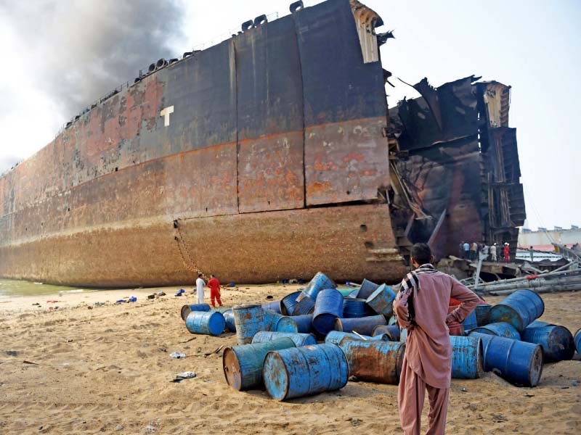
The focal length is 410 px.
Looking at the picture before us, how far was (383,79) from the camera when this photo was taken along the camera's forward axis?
38.4ft

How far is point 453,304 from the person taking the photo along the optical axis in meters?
4.94

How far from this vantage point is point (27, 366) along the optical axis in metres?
5.20

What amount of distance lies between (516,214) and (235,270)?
1126 cm

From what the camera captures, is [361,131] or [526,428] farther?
[361,131]

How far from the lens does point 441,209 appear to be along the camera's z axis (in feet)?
47.2

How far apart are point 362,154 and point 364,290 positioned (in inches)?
192

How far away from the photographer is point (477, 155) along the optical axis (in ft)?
46.0

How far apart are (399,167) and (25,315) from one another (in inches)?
503

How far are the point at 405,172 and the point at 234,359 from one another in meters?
12.7

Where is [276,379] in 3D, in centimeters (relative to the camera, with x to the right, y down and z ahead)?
(-14, 159, 403)

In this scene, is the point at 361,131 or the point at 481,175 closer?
the point at 361,131

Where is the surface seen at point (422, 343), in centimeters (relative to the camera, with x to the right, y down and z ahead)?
(86, 82, 267)

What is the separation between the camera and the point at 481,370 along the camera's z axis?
4.46m

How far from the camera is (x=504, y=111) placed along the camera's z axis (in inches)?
643

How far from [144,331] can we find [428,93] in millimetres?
11741

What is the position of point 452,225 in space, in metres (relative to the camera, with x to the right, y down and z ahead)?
(5.56, 0.29, 14.14)

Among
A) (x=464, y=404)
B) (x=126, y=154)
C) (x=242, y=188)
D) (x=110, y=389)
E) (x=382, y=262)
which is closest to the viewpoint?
(x=464, y=404)

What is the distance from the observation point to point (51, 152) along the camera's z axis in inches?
1001

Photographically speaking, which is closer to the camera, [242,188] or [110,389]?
[110,389]

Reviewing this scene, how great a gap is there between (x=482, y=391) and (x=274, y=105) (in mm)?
10662

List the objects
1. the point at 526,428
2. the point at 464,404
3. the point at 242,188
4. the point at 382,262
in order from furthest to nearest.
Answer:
the point at 242,188
the point at 382,262
the point at 464,404
the point at 526,428

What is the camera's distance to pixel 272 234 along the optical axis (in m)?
12.6
